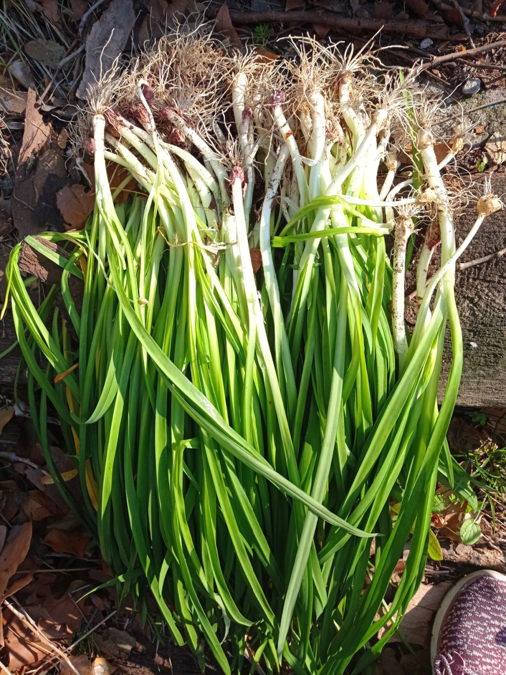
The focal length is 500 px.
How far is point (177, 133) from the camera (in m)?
0.318
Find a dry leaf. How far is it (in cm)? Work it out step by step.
Pixel: (420, 613)
Edge pixels: (399, 641), (443, 581)
Size in pixels = sqrt((443 - 399)^2 + (641 - 581)^2) = 74 px
True size ≈ 5.7 cm
Depth = focal length * true size / size in pixels = 500 * 5.7 / 74 = 38.5 cm
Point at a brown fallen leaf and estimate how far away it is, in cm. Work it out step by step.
Pixel: (33, 130)
Edge pixels: (27, 161), (32, 89)
Size in pixels = sqrt((32 - 27)^2 + (161 - 89)^2) = 72 px
True size ≈ 5.3 cm
Depth = focal length * true size / size in pixels = 500 * 5.3 / 72 = 36.8 cm
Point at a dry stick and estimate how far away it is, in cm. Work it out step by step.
Pixel: (345, 22)
Edge pixels: (212, 12), (462, 34)
Size in pixels = sqrt((462 - 212)^2 + (34 - 12)^2) = 251 px
True size ≈ 19.1 cm
Depth = focal length * true size / size in pixels = 500 * 19.1 / 251 = 38.0 cm
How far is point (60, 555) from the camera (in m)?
0.378
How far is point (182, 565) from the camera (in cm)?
27.8
